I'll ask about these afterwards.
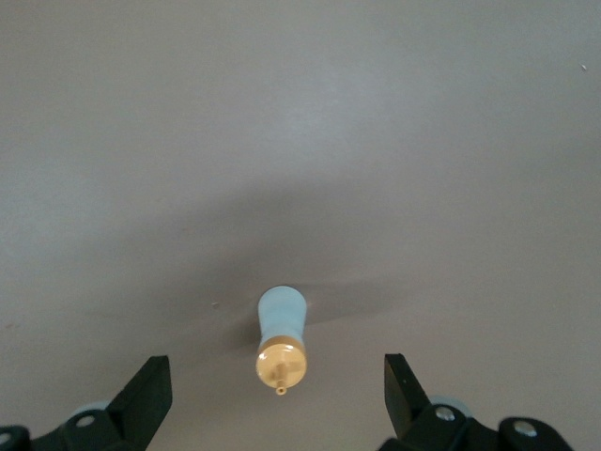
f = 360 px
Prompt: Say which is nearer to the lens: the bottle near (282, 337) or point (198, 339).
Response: the bottle near (282, 337)

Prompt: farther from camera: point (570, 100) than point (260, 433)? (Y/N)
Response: N

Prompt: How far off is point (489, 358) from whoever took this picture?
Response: ~57.2 cm

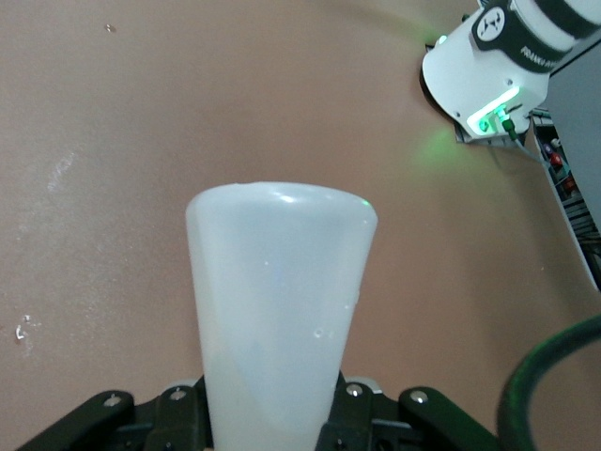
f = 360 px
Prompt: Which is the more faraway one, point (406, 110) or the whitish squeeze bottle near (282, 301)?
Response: point (406, 110)

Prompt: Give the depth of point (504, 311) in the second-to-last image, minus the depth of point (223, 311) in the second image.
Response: 44.0 cm

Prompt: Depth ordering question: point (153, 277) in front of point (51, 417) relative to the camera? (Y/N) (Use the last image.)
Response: N

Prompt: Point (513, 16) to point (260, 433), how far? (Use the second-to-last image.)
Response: ~70.9 cm

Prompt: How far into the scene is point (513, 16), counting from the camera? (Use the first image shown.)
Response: ~47.6 cm

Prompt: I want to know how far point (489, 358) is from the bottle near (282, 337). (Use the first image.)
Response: ~37.6 cm

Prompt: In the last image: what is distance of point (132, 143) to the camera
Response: ~33.6 cm

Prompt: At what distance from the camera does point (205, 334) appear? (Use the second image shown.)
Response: ~12.3 cm

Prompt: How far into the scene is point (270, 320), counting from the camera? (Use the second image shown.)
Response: ~11.3 cm

